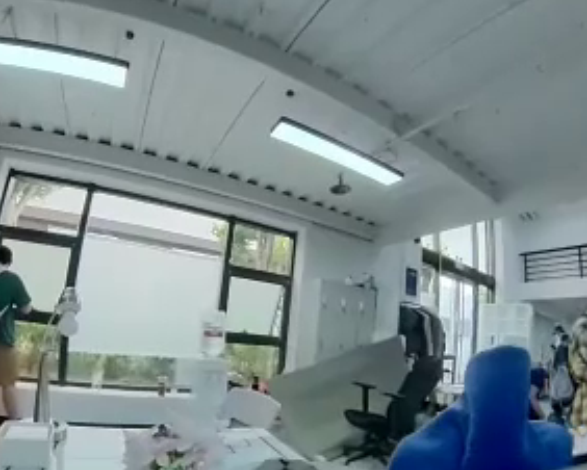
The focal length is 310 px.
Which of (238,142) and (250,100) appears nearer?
(250,100)

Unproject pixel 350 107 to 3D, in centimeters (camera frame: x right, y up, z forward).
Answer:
(38.5, 87.8, 213.6)

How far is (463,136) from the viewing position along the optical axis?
2.526 metres

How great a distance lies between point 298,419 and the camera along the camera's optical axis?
2559mm

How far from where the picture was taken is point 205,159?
10.846ft

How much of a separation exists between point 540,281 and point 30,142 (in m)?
9.852

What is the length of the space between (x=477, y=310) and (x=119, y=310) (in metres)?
6.893

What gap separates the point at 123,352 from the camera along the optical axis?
9.671 ft

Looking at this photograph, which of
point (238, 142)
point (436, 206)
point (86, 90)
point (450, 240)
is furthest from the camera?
point (450, 240)

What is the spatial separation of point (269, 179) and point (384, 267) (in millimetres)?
2286

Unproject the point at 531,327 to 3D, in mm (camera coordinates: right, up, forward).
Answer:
(4849, -1640, 5308)

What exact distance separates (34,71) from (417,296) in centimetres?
558.5

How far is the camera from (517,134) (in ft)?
7.661

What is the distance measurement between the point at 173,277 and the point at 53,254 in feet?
4.407

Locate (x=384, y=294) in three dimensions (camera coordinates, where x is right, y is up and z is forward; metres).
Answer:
(1.331, -0.837, 4.443)

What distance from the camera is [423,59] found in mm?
1887

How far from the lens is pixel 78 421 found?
7.480 feet

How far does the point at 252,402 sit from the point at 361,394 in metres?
2.139

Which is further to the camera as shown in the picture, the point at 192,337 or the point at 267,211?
the point at 267,211

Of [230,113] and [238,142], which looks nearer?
[230,113]

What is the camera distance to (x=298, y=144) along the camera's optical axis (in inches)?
90.77

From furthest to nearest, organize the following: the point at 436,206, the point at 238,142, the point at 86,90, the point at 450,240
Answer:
the point at 450,240 → the point at 436,206 → the point at 238,142 → the point at 86,90

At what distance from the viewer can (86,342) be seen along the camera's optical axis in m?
2.768
